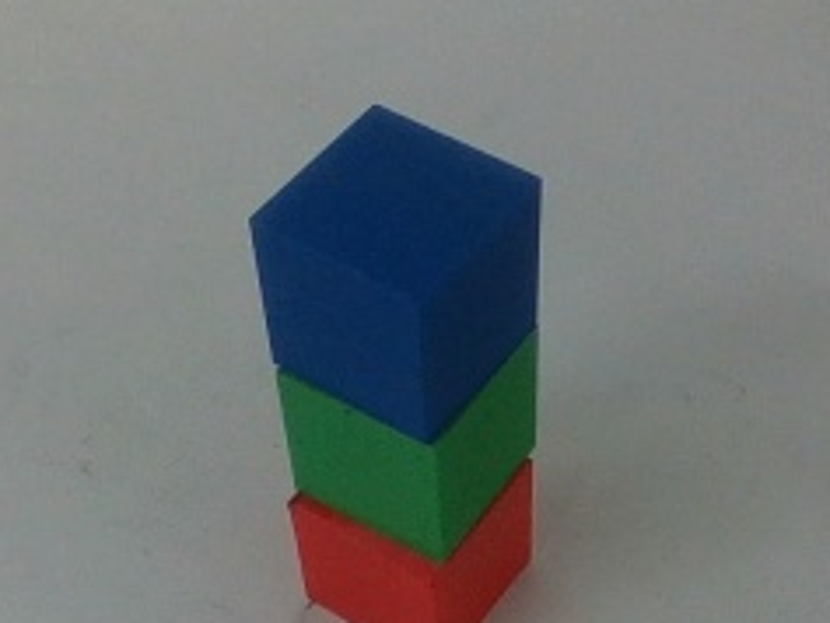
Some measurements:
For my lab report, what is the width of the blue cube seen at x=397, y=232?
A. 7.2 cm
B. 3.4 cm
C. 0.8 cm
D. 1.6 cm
A
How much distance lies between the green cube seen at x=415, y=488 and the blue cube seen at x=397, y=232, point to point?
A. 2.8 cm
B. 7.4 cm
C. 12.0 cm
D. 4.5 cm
B
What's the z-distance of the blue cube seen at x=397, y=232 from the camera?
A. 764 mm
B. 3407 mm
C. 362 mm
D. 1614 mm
C
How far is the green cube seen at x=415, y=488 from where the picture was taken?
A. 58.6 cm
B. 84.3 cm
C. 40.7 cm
C
